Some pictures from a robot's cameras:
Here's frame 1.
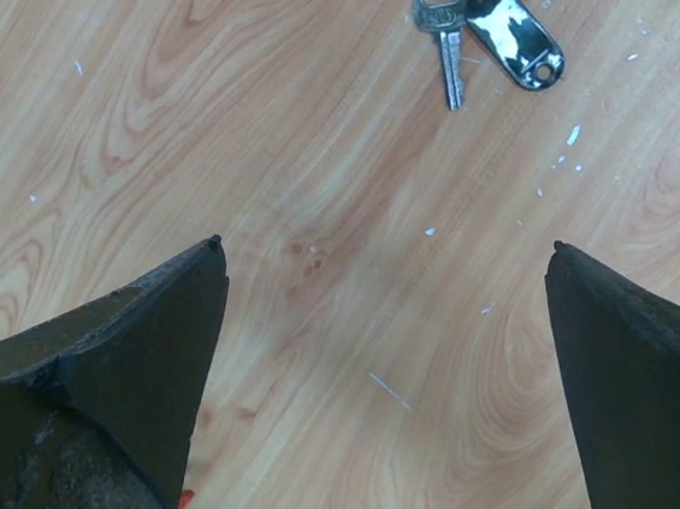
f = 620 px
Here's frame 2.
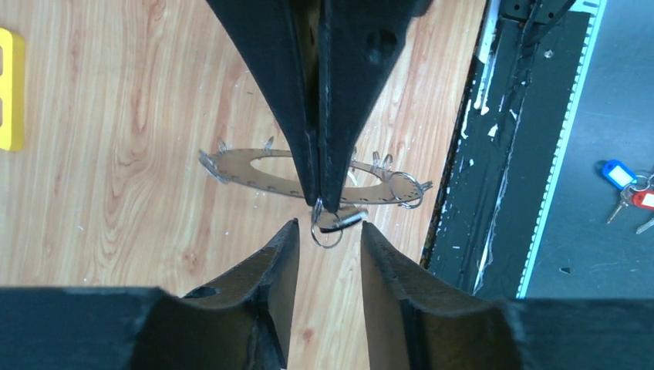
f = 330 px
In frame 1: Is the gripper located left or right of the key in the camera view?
left
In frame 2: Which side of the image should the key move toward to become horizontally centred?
left
